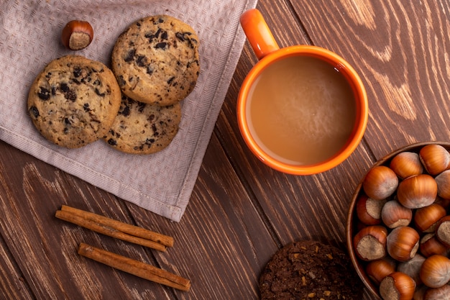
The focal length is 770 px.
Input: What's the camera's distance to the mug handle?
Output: 45.7 cm
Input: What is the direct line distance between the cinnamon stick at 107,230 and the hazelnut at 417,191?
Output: 20.8 cm
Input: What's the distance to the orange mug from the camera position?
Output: 47.2 cm
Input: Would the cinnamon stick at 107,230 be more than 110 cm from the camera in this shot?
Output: No
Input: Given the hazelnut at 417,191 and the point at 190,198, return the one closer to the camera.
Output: The hazelnut at 417,191
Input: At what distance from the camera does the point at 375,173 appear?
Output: 47.5 cm
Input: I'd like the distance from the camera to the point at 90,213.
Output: 53.0 cm
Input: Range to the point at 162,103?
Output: 50.6 cm
